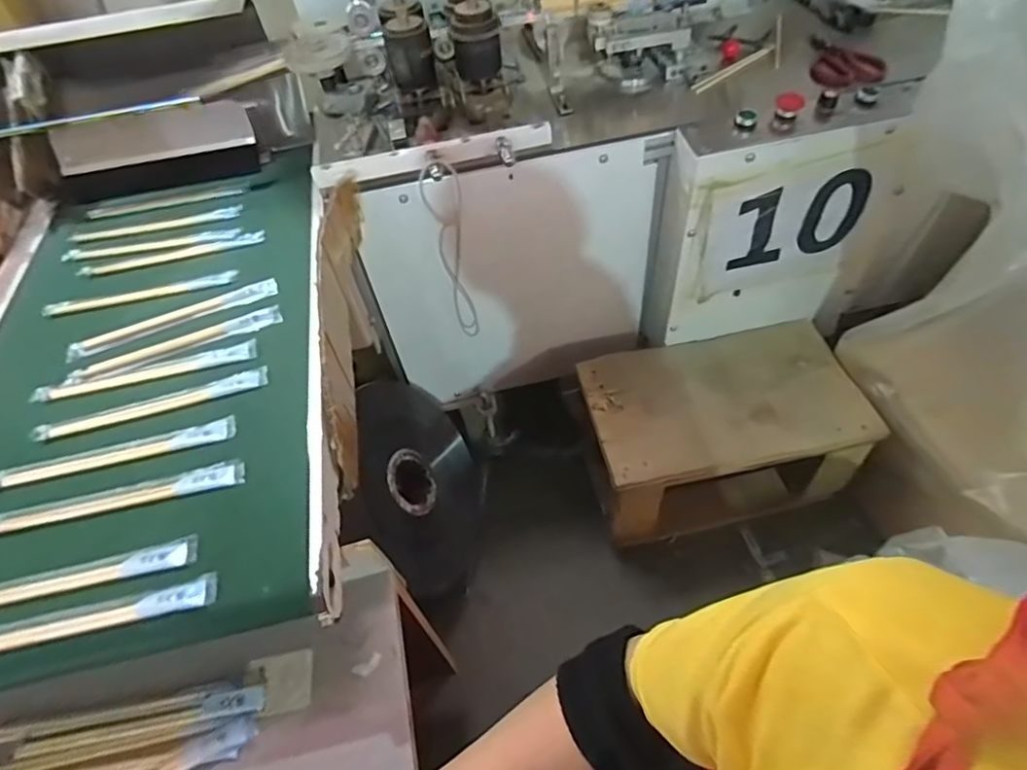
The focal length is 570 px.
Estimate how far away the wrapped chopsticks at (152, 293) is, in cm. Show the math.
Endpoints: (41, 313), (236, 276)
Physical span ≈ 24.1 cm
Apparent span = √((236 − 41)² + (313 − 276)²) = 198 px
Distance from the camera = focal length × physical span / apparent span = 570 × 24.1 / 198 = 69.4 cm
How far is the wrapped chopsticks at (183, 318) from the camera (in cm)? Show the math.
Endpoints: (65, 354), (278, 284)
Physical span ≈ 25.7 cm
Apparent span = √((278 − 65)² + (354 − 284)²) = 224 px
Distance from the camera = focal length × physical span / apparent span = 570 × 25.7 / 224 = 65.4 cm
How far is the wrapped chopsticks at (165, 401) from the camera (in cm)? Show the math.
Endpoints: (31, 438), (268, 375)
Physical span ≈ 24.7 cm
Apparent span = √((268 − 31)² + (438 − 375)²) = 245 px
Distance from the camera = focal length × physical span / apparent span = 570 × 24.7 / 245 = 57.5 cm
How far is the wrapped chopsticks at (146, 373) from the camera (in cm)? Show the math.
Endpoints: (30, 399), (256, 349)
Physical span ≈ 24.3 cm
Apparent span = √((256 − 30)² + (399 − 349)²) = 231 px
Distance from the camera = focal length × physical span / apparent span = 570 × 24.3 / 231 = 60.0 cm
